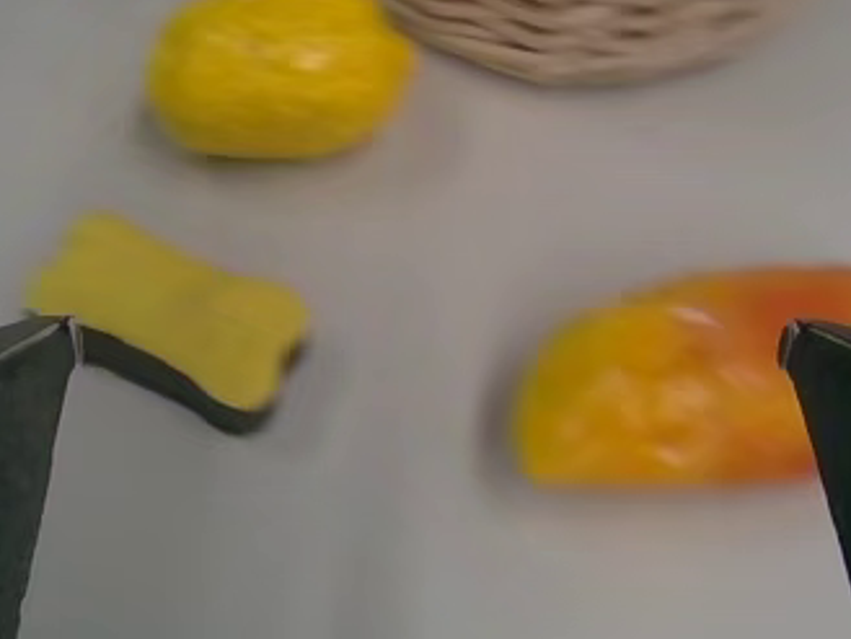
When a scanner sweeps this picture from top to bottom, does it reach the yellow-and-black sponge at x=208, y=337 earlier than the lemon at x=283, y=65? no
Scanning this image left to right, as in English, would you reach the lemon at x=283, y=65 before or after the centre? before
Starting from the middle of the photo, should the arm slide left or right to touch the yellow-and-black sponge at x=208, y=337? left
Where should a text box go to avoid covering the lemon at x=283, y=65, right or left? right
